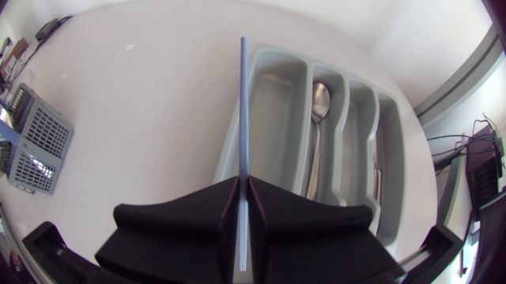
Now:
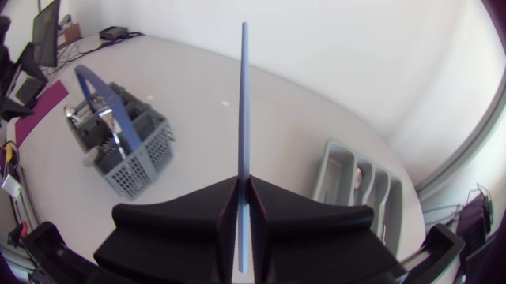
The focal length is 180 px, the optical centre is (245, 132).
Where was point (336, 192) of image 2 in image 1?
[286, 127]
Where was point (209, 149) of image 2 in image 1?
[105, 107]
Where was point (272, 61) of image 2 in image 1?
out of view
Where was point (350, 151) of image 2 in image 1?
[300, 59]
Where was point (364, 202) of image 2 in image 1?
[337, 137]
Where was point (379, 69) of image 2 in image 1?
out of view
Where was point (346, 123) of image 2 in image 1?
[301, 29]
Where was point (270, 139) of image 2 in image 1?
[178, 69]
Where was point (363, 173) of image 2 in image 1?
[331, 91]
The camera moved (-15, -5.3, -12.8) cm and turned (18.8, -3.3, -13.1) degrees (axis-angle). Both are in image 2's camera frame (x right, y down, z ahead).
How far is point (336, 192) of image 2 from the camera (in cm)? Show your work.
Match in image 1: (286, 127)
Lens distortion: too large to triangulate
Estimated depth: about 37.4 cm
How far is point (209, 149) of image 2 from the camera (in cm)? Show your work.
Match in image 1: (105, 107)
Lens distortion: too large to triangulate
Estimated depth: about 40.4 cm
